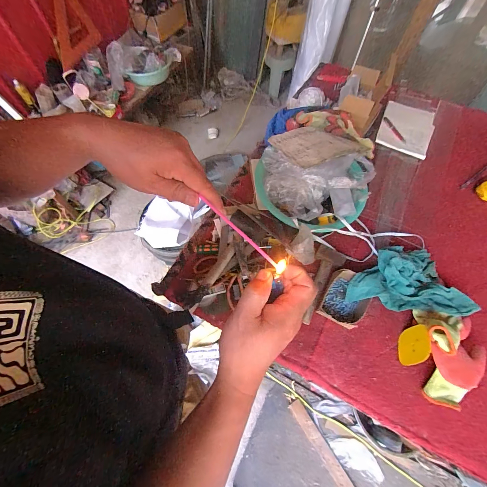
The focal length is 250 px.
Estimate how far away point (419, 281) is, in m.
0.633
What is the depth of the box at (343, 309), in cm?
65.0
